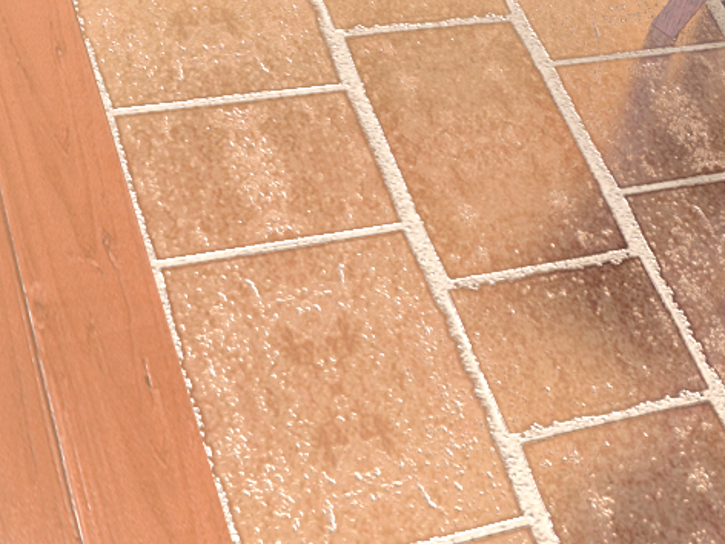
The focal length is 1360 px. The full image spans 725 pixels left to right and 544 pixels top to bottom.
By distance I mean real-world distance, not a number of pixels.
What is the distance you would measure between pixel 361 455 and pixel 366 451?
1cm

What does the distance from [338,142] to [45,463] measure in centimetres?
74

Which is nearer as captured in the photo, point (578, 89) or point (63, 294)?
point (63, 294)

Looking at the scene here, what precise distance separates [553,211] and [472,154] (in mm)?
170

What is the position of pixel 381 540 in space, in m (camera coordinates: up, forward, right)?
(-0.36, 1.89, 0.03)

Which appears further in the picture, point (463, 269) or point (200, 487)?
point (463, 269)

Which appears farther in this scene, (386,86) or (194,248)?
(386,86)

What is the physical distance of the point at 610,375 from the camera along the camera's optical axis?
6.97ft

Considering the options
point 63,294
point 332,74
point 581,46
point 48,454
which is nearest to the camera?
point 48,454

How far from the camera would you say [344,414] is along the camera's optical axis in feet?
6.50

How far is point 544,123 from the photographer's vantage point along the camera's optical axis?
240cm

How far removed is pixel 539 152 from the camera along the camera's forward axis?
2356 mm

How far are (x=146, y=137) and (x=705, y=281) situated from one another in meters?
0.95

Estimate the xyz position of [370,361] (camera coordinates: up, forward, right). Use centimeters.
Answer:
(-13, 204, 1)

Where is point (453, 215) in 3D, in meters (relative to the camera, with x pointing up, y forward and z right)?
(0.09, 2.23, 0.15)

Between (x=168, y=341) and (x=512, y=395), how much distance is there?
519 millimetres

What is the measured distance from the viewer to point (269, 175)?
2.19m

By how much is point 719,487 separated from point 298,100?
92 centimetres

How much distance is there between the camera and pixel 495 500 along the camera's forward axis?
196 centimetres

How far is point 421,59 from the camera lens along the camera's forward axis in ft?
7.94

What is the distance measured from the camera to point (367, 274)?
213 cm

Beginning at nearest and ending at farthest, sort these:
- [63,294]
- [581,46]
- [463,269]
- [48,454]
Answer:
[48,454]
[63,294]
[463,269]
[581,46]

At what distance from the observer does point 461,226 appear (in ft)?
7.30
